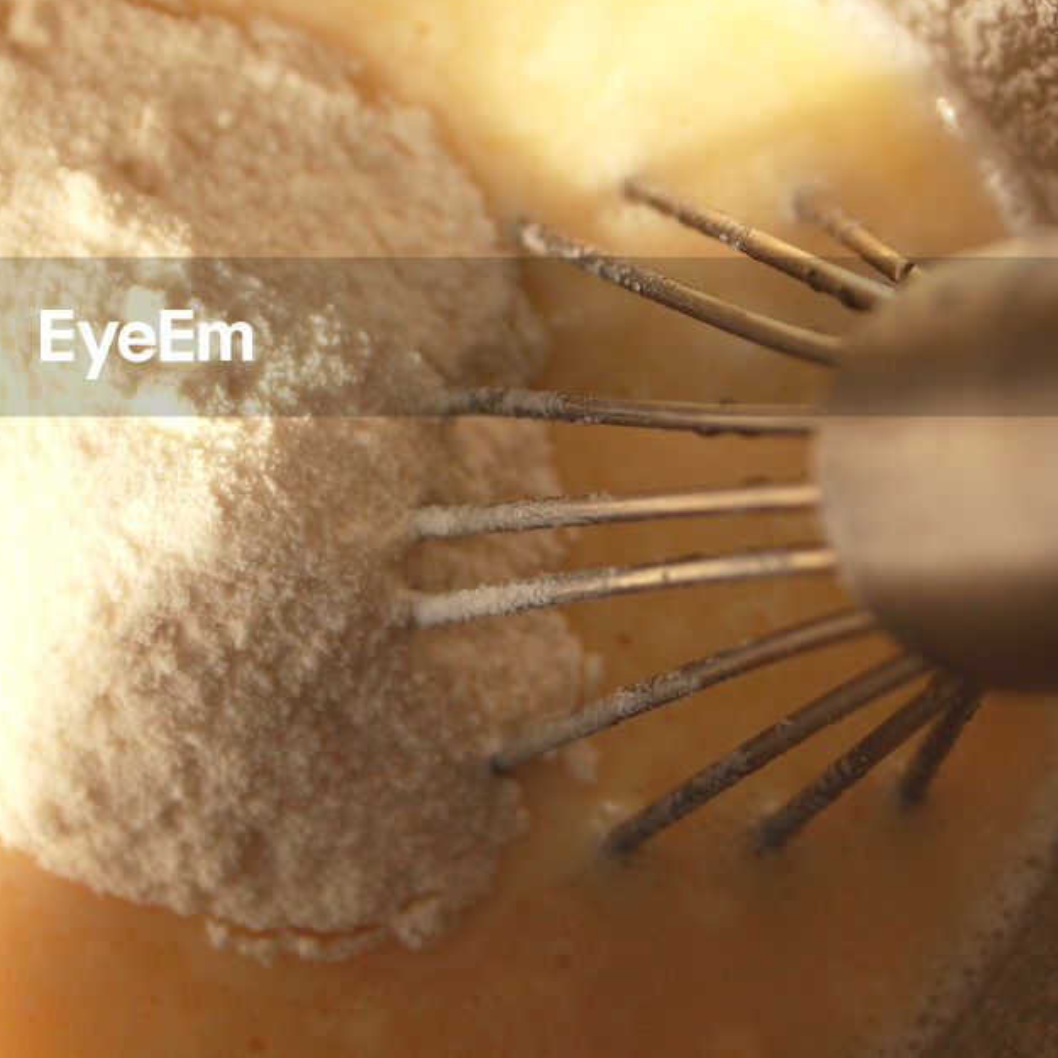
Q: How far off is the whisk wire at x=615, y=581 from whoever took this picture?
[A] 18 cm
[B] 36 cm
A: A
